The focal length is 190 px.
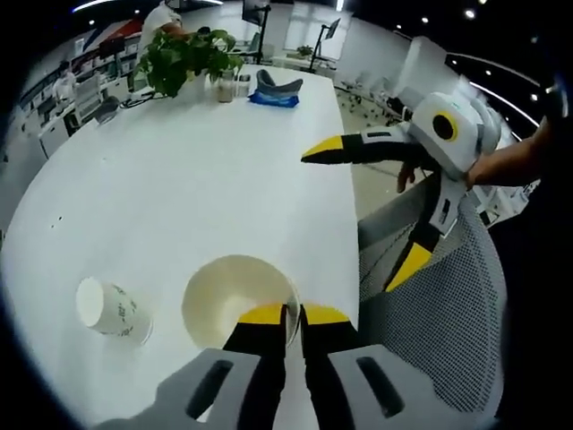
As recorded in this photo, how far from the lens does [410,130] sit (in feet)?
0.509

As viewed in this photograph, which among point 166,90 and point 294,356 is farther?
point 166,90

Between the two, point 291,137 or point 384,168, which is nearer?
point 291,137

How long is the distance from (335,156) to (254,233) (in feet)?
0.496

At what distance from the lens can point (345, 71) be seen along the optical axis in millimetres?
3909

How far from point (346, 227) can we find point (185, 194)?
10.71 inches

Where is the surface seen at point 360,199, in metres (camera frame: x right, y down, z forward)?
(0.631, -0.139, 1.643)

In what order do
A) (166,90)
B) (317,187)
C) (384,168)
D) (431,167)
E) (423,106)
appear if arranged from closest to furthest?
(423,106), (431,167), (317,187), (166,90), (384,168)

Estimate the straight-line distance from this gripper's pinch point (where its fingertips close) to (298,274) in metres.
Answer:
0.117

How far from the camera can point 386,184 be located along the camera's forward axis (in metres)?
1.892

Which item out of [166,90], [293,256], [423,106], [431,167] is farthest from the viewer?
[166,90]

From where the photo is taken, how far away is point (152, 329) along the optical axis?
14.8 cm

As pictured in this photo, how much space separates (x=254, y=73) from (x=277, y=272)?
138.5 cm

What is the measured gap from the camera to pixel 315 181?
359 mm

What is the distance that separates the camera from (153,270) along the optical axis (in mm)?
193

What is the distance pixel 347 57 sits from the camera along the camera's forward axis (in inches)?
141.68

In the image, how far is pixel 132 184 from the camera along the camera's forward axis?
0.878ft

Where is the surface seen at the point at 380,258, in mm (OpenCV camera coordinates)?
(147, 72, 282)

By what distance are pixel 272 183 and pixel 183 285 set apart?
0.224 m

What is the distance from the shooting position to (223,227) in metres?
0.258

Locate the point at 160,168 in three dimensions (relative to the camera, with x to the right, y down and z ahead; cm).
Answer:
(-26.2, -9.2, 30.6)

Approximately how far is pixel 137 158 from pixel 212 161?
0.664 ft

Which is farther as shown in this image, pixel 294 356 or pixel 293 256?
pixel 293 256

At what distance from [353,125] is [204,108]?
2.797m

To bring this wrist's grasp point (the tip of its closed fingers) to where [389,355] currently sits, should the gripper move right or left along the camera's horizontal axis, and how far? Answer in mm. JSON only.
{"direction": "right", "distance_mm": 37}

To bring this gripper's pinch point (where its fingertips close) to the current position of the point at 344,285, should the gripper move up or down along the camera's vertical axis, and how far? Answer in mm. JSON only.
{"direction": "down", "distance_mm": 46}

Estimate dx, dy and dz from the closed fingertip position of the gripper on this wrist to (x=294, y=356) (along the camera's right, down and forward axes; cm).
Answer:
(0.6, 10.9, 4.6)
